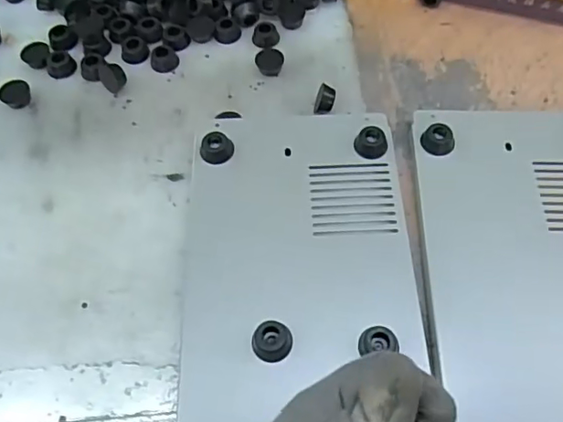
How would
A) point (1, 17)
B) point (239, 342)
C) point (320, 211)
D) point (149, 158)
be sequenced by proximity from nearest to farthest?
1. point (239, 342)
2. point (320, 211)
3. point (149, 158)
4. point (1, 17)

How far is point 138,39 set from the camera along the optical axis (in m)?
0.49

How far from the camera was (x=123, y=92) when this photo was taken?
472 mm

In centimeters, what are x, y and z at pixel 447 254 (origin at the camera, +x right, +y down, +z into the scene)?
(11.4, 3.0, 37.5)

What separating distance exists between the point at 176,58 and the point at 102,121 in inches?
3.42

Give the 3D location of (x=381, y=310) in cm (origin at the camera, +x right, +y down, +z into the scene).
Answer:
(6.6, 6.5, 36.0)

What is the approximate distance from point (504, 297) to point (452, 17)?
279mm

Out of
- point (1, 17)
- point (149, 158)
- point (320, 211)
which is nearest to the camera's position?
point (320, 211)

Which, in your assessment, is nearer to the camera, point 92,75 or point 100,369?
point 100,369

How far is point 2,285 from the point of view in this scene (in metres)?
0.39

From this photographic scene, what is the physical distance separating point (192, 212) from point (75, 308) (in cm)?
10.4

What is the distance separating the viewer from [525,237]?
1.239ft

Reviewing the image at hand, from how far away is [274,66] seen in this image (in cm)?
47.1

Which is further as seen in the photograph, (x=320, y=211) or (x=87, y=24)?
(x=87, y=24)

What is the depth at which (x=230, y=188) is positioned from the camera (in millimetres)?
409

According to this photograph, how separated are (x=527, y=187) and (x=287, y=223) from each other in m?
0.18

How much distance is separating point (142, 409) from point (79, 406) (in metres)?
0.04

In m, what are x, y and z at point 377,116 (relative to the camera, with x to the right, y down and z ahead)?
(0.077, -0.076, 0.433)

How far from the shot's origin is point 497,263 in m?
0.37

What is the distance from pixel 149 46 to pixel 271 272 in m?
0.25

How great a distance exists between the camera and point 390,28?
19.57 inches

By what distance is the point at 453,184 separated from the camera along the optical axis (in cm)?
40.2

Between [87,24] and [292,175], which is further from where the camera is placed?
[87,24]
